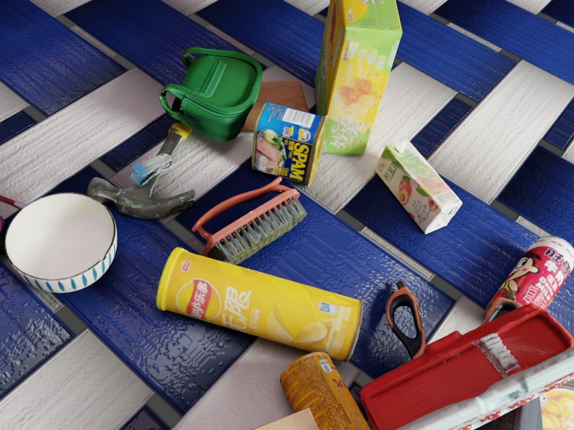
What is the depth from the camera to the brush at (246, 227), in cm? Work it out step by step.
Opposite edges: (202, 254), (298, 191)
True size across the view: about 14.0 cm
Size in pixels = sqrt((298 - 202)^2 + (254 - 191)^2) = 115 px
Focal length: about 550 px
Depth = focal length * true size / size in pixels = 550 * 14.0 / 115 = 67.0 cm
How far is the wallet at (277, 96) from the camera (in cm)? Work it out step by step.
Opposite edges: (241, 130), (307, 106)
True size across the view: about 10.4 cm
Size in pixels = sqrt((307 - 241)^2 + (130 - 106)^2) = 70 px
Depth = focal length * true size / size in pixels = 550 * 10.4 / 70 = 81.7 cm
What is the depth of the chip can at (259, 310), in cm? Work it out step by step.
Opposite edges: (161, 275), (358, 334)
True size across the view: about 22.4 cm
Size in pixels = sqrt((358 - 161)^2 + (334 - 275)^2) = 206 px
Depth = focal length * true size / size in pixels = 550 * 22.4 / 206 = 59.8 cm
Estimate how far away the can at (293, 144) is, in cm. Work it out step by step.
Opposite edges: (294, 108), (276, 176)
True size across the view: about 9.1 cm
Size in pixels = sqrt((294 - 276)^2 + (176 - 108)^2) = 70 px
Depth = focal length * true size / size in pixels = 550 * 9.1 / 70 = 71.5 cm
